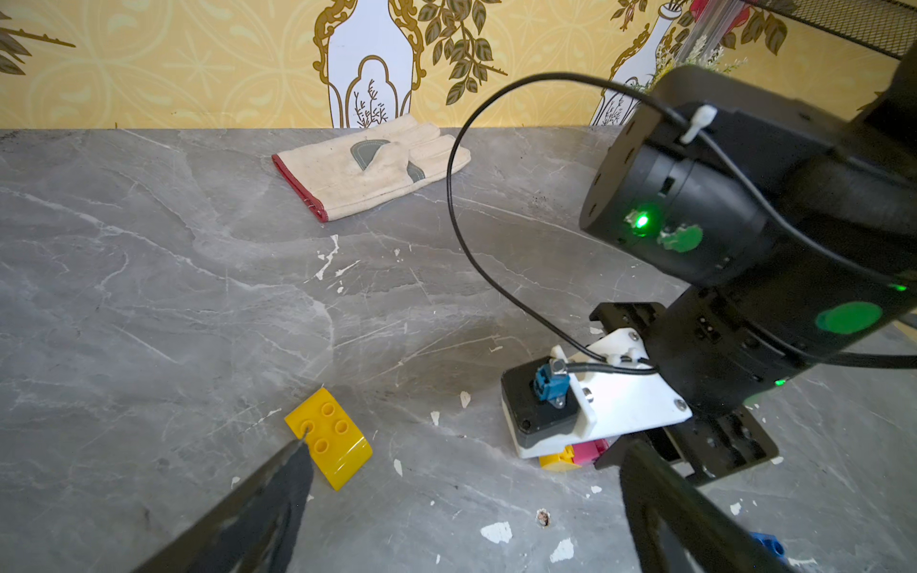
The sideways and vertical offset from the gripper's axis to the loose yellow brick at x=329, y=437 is 9.2 centimeters left and 10.6 centimeters down.
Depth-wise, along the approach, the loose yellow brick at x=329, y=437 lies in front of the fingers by 8.9 centimeters.
